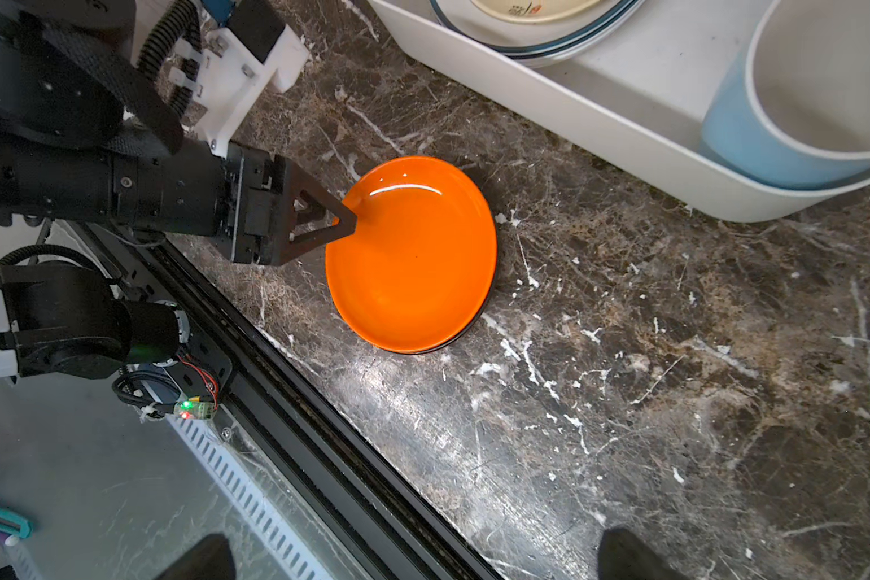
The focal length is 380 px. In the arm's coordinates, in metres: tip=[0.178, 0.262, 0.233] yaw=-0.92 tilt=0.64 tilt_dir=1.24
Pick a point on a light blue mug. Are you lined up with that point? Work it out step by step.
Light blue mug: pixel (837, 92)
Going straight down, the gripper lands at: (520, 417)
Gap right in the picture ≈ 0.179 m
Gap up in the picture ≈ 0.183 m
Picture right, in the arm's axes = (cos(yaw), sin(yaw)) = (cos(-0.92), sin(-0.92)) = (0.606, -0.796)
Picture up, in the arm's axes = (-sin(yaw), cos(yaw)) = (0.796, 0.606)
Move = gap right × picture right + gap up × picture up = 0.179 × (0.606, -0.796) + 0.183 × (0.796, 0.606) = (0.254, -0.032) m
Target = tip + move = (0.178, 0.262) + (0.254, -0.032) = (0.432, 0.230) m
Length of the move = √(0.254² + (-0.032)²) = 0.256 m
Lined up (within 0.02 m)? 0.256 ≥ 0.02, so no
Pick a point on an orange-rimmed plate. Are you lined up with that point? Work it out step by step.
Orange-rimmed plate: pixel (412, 266)
Going straight down, the gripper lands at: (520, 417)
Gap right in the picture ≈ -0.087 m
Gap up in the picture ≈ 0.118 m
Picture right, in the arm's axes = (cos(yaw), sin(yaw)) = (cos(-0.92), sin(-0.92)) = (0.606, -0.796)
Picture up, in the arm's axes = (-sin(yaw), cos(yaw)) = (0.796, 0.606)
Move = gap right × picture right + gap up × picture up = -0.087 × (0.606, -0.796) + 0.118 × (0.796, 0.606) = (0.041, 0.141) m
Target = tip + move = (0.178, 0.262) + (0.041, 0.141) = (0.219, 0.403) m
Length of the move = √(0.041² + 0.141²) = 0.147 m
Lined up (within 0.02 m)? 0.147 ≥ 0.02, so no
